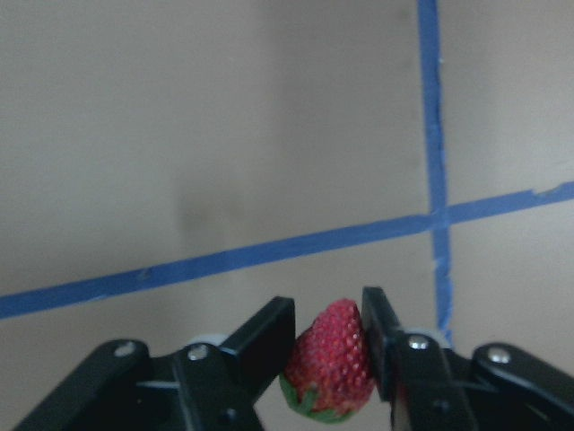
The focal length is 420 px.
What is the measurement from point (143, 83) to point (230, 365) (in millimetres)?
113

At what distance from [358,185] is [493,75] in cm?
8.4

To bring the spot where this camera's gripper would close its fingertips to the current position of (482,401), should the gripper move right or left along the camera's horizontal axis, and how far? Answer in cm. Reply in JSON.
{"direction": "right", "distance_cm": 3.3}

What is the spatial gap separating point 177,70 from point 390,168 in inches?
4.04

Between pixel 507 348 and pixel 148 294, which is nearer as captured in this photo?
pixel 507 348

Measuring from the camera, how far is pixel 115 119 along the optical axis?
0.162 m

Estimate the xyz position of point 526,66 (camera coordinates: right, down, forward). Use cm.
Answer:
(11.3, -7.2, 20.3)

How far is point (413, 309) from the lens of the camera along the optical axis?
0.214 m

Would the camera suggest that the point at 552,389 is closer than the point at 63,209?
Yes

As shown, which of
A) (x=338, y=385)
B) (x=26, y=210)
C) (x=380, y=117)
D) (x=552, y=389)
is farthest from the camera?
(x=380, y=117)

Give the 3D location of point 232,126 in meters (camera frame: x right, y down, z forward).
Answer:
(-0.025, -0.036, 0.174)

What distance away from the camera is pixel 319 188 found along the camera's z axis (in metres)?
0.189

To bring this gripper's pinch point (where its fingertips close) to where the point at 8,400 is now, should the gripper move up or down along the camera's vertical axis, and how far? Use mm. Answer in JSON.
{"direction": "down", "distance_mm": 37}

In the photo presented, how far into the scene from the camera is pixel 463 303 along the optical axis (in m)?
0.219

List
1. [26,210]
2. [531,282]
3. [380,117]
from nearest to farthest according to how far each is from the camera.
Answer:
[26,210] < [380,117] < [531,282]

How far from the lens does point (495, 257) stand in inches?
8.59

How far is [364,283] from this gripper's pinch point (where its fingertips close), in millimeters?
51

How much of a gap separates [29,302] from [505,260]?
0.732ft

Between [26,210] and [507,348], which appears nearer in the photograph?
[507,348]

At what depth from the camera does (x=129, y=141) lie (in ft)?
0.539

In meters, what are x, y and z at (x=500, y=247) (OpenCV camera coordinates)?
(0.107, 0.017, 0.218)

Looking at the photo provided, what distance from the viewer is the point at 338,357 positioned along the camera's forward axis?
0.402 feet

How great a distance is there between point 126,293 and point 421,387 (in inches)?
5.14

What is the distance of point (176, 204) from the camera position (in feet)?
0.567

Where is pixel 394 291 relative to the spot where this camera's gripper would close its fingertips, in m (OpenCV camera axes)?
(0.039, 0.000, 0.051)

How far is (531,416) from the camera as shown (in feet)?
0.296

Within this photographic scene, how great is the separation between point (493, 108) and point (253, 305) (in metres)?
0.148
